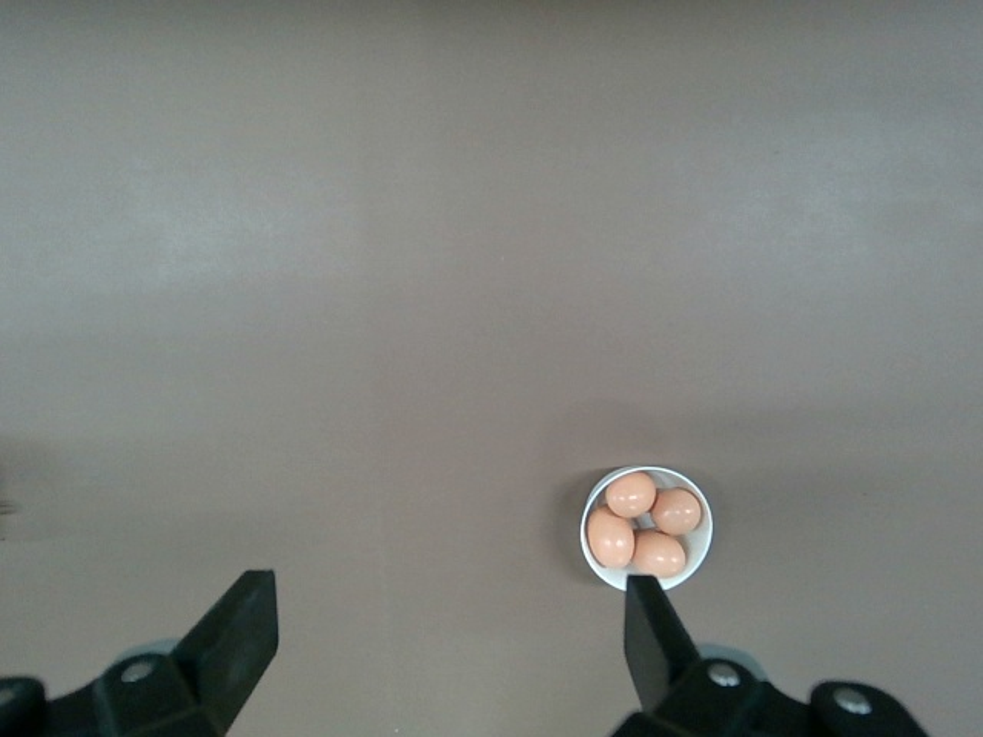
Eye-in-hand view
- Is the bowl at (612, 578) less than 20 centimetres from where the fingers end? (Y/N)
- N
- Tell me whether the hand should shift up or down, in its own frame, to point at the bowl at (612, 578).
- down
